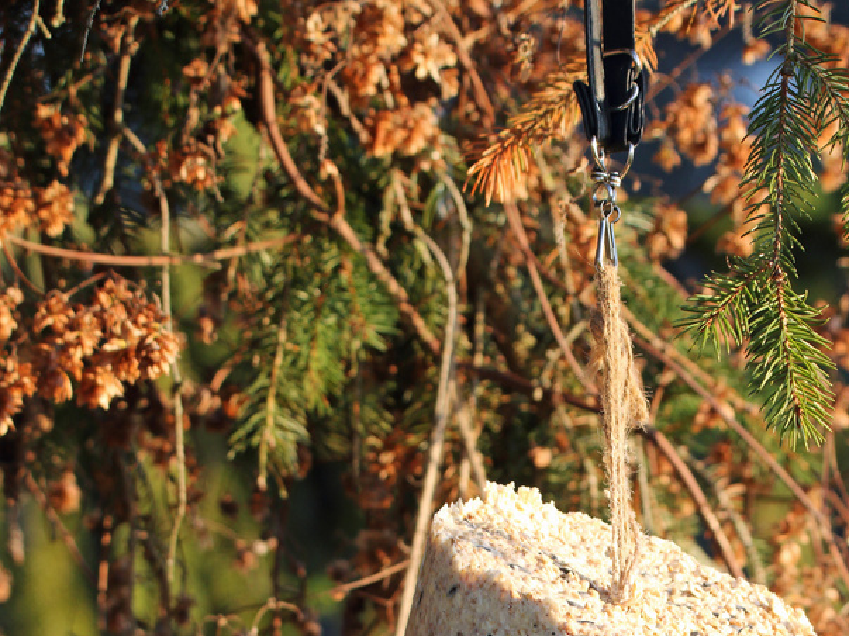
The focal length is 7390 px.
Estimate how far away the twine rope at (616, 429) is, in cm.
231.0
